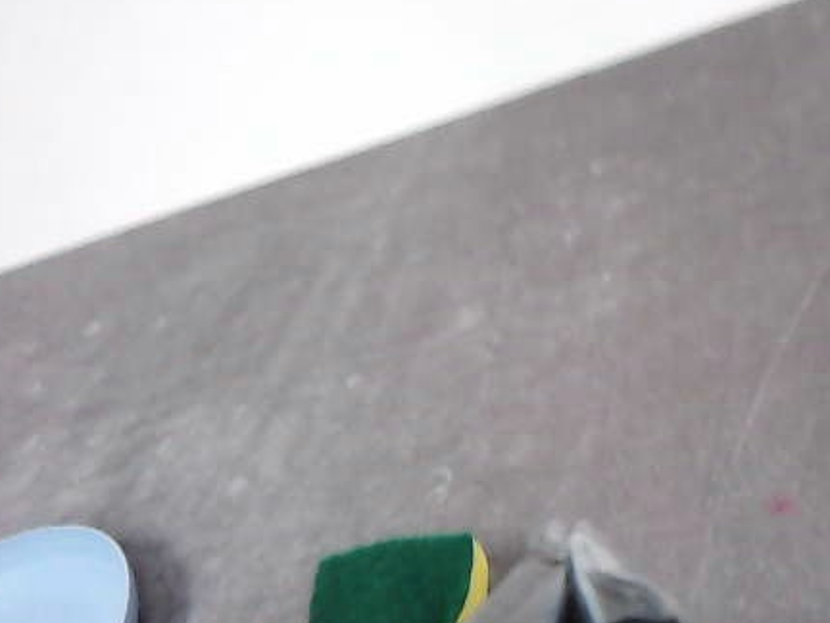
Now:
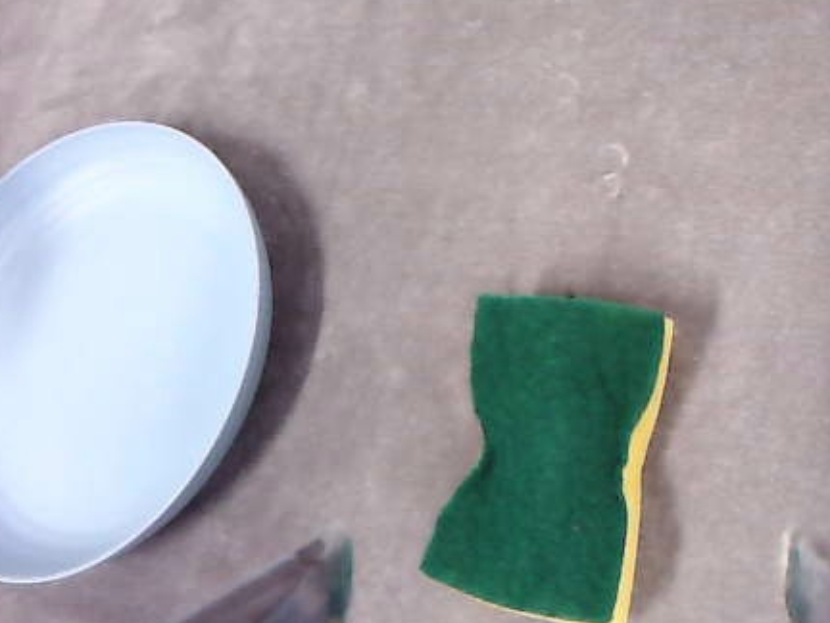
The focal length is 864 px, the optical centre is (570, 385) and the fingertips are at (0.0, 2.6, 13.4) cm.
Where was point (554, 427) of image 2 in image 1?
out of view
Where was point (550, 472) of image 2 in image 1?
out of view
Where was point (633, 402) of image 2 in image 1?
[449, 602]
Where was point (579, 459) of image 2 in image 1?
out of view
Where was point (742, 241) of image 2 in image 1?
[541, 505]
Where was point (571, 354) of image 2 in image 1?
[395, 575]
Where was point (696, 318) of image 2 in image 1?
[509, 562]
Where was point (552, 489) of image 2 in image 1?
out of view
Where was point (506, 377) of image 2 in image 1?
[339, 612]
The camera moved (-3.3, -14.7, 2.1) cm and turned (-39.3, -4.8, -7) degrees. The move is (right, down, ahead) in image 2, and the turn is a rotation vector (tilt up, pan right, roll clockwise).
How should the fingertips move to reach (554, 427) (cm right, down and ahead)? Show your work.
In image 1: out of view, so can't triangulate
Estimated depth ~ 27.1 cm
Right of the camera = (x - centre x) * depth / focal length = (554 - 570) * 27.1 / 864 = -0.5 cm
Down from the camera = (y - centre y) * depth / focal length = (427 - 385) * 27.1 / 864 = 1.3 cm
Offset = (right, down, depth) - fingertips = (-0.5, 1.3, 27.1) - (0.0, 2.6, 13.4) = (-0.5, -1.3, 13.7) cm
If I closed now, would that point be between the fingertips? no
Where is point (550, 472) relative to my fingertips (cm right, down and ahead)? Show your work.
In image 1: out of view, so can't triangulate
Estimated depth ~ 26.8 cm
Right of the camera = (x - centre x) * depth / focal length = (550 - 570) * 26.8 / 864 = -0.6 cm
Down from the camera = (y - centre y) * depth / focal length = (472 - 385) * 26.8 / 864 = 2.7 cm
Offset = (right, down, depth) - fingertips = (-0.6, 2.7, 26.8) - (0.0, 2.6, 13.4) = (-0.6, 0.1, 13.4) cm
If I closed now, would that point be between the fingertips? no
